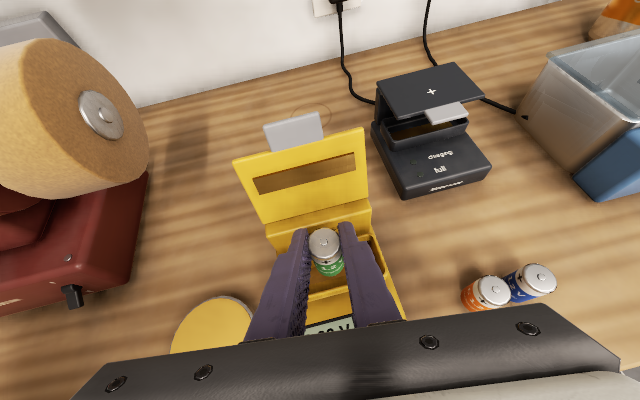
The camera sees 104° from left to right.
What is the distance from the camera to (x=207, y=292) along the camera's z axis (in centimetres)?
29.2

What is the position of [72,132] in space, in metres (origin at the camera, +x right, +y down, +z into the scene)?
(-0.184, -0.050, 0.189)

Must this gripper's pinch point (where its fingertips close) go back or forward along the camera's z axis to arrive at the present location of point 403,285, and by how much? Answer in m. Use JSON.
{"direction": "forward", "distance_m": 0.063}

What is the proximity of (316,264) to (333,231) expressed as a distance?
3.1 cm

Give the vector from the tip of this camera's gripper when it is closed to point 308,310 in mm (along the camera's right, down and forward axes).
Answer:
(-15, 73, 34)

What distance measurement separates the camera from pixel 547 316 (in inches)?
2.55

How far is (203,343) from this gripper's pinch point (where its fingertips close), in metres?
0.164

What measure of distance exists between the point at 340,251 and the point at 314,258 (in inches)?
0.77

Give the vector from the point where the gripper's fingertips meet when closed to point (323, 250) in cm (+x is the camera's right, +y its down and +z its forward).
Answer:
(-0.1, 0.5, -2.5)

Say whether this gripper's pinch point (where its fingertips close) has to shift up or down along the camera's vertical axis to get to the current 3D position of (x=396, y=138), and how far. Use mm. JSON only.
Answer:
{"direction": "up", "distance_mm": 112}

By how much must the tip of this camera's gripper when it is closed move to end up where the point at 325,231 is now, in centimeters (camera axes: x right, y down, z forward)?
(0.0, -0.8, -1.7)

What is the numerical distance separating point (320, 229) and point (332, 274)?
1.83 inches

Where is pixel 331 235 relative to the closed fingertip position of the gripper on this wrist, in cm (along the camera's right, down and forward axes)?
(0.5, -0.5, -1.9)

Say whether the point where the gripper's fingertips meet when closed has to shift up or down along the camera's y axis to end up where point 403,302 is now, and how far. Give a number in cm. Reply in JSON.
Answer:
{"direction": "down", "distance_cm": 7.4}

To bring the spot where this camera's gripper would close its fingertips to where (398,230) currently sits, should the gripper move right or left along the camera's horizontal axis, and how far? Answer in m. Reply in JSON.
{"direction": "right", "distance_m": 0.089}

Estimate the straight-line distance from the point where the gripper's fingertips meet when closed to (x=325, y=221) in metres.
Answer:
0.026

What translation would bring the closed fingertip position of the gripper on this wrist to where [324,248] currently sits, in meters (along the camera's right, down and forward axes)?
(-0.001, 0.003, -0.024)

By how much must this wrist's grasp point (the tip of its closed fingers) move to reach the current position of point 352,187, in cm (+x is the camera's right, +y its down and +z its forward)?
(2.4, -4.2, 1.3)

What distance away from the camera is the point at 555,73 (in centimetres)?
29.1

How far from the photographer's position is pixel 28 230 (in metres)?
0.260
